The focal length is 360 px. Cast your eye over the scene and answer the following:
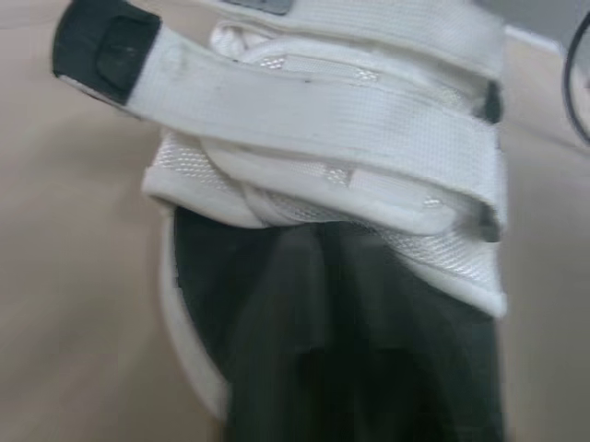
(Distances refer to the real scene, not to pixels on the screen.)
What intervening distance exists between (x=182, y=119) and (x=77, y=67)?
2.7cm

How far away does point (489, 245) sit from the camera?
3.96 inches

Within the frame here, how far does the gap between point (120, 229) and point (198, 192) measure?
2.5cm

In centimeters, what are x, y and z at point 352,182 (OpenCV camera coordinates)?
(1.4, -0.9, 9.1)

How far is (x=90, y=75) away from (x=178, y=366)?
0.074 meters

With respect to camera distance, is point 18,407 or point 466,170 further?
point 466,170

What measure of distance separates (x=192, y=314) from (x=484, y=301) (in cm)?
7.5

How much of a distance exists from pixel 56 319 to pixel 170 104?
0.190ft

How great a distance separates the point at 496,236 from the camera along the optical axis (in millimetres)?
100

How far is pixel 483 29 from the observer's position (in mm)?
113

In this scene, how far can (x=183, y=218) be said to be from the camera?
0.099 meters

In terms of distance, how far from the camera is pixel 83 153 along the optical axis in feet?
0.390

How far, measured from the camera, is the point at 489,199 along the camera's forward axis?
96mm

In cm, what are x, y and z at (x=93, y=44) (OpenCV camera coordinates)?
(-5.0, -4.3, 8.8)

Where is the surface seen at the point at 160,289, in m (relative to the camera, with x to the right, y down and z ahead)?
(-0.035, 0.018, 0.094)

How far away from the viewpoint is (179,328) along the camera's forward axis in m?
0.087

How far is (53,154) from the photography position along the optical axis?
0.375 feet

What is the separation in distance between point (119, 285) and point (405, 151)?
0.254 feet

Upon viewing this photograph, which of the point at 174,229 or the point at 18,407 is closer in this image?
the point at 18,407

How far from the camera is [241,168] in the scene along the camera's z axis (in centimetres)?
9.3
